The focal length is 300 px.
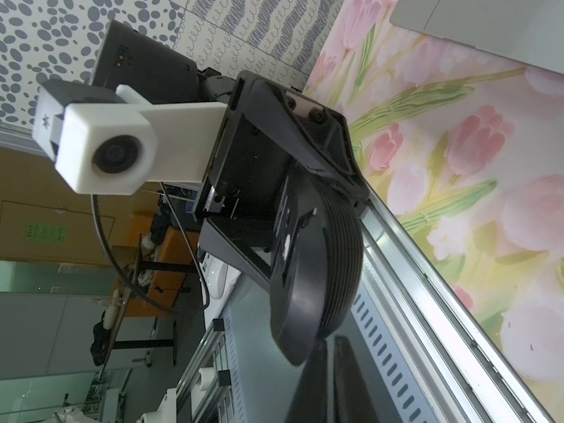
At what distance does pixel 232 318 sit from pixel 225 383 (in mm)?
124

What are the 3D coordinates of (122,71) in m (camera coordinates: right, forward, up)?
(-0.104, 0.213, 0.088)

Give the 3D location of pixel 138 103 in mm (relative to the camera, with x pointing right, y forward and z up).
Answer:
(-71, 162, 52)

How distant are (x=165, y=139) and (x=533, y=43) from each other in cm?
32.7

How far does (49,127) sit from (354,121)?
41.1cm

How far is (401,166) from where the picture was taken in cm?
37.7

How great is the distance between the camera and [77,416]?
862 mm

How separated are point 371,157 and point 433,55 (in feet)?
0.494

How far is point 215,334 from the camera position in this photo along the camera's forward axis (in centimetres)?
79.9

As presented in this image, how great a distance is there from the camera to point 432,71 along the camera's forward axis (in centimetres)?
35.2

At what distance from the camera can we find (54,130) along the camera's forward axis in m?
0.146

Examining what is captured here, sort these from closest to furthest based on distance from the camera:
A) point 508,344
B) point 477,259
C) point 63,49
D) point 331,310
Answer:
point 331,310
point 508,344
point 477,259
point 63,49

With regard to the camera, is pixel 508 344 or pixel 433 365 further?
pixel 433 365

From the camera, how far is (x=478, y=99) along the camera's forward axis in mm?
292

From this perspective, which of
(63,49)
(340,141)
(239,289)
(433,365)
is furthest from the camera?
(239,289)

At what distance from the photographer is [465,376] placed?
0.920ft

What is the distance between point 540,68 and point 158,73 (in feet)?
1.081

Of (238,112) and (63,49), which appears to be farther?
(63,49)

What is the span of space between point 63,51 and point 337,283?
68.7 cm

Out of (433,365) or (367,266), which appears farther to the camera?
(367,266)

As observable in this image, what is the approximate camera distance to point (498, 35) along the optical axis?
0.902 ft

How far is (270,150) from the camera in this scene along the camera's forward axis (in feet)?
0.644

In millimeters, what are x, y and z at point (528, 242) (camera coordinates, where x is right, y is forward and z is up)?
(214, 238, -25)
